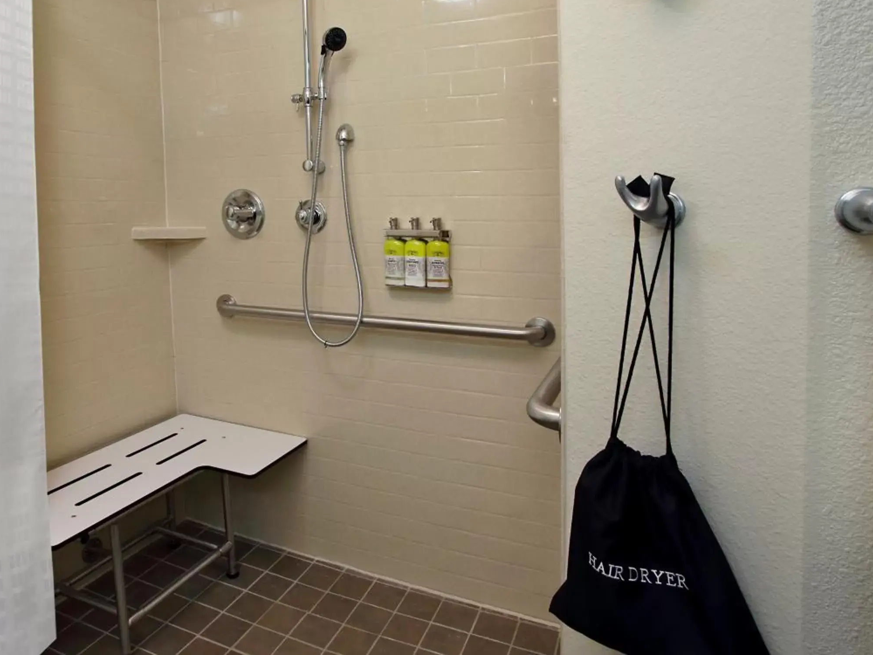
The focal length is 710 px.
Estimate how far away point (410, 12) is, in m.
2.276
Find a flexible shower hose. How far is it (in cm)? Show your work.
Pixel: (313, 229)
Endpoints: (321, 71), (334, 346)
Apparent size = √((334 - 321)² + (346 - 71)²) = 275 px
True size ≈ 94.0 cm
Distance from the camera = focal length × true size / apparent size = 710 × 94.0 / 275 = 242.7 cm
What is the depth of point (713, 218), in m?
1.224
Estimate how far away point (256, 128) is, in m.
2.582
